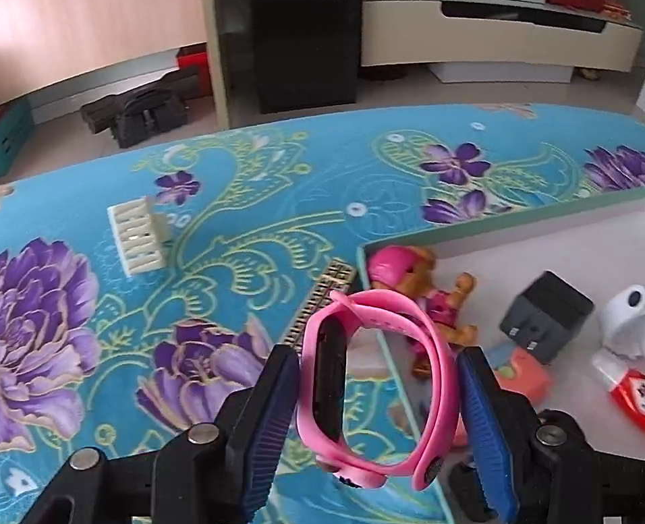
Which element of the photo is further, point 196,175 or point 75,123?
point 75,123

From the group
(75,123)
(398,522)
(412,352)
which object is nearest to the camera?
(398,522)

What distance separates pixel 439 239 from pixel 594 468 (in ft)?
0.732

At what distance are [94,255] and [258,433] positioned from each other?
28.6 centimetres

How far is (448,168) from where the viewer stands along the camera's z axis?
34.8 cm

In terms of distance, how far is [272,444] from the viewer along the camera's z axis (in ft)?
0.287

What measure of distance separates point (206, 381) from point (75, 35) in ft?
4.541

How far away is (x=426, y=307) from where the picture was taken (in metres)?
0.224

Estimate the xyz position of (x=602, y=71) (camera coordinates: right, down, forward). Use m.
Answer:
(1.382, -0.962, 1.572)

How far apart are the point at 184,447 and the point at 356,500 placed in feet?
0.487

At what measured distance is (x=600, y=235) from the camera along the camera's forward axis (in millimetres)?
285

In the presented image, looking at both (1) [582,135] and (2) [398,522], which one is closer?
(2) [398,522]

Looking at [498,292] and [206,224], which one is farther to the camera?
[206,224]

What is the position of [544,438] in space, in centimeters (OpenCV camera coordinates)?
(4.3, 3.6, 6.8)

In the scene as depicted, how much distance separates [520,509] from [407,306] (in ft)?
0.233

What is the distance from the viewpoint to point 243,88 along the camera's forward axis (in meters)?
1.388

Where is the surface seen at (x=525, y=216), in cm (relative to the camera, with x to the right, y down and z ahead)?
(14.7, -3.3, 27.5)

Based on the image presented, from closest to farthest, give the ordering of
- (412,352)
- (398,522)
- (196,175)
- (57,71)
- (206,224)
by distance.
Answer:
1. (398,522)
2. (412,352)
3. (206,224)
4. (196,175)
5. (57,71)

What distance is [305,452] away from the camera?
0.207 metres

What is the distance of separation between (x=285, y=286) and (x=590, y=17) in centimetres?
171.1

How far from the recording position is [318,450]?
0.111m

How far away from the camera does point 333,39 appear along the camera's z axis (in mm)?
1124

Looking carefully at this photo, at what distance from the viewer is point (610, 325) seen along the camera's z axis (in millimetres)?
196
